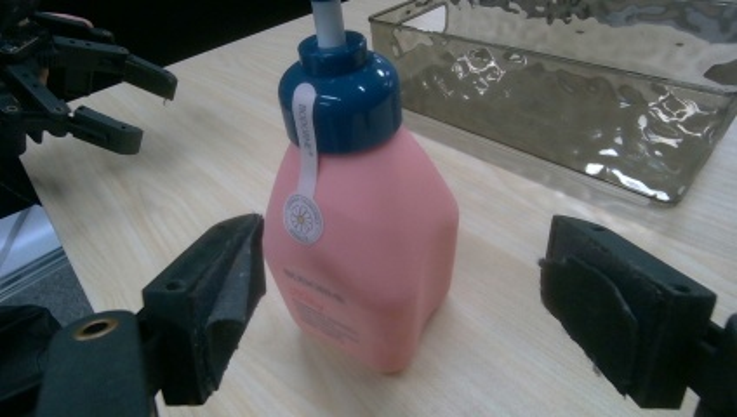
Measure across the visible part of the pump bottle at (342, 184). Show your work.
Actual size ≈ 6.7 cm
Edge pixels: (276, 178), (453, 195)
Apparent size = √((453 - 276)² + (195 - 178)²) = 178 px
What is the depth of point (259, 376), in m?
0.18
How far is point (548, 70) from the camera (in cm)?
23.4
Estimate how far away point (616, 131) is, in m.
0.23
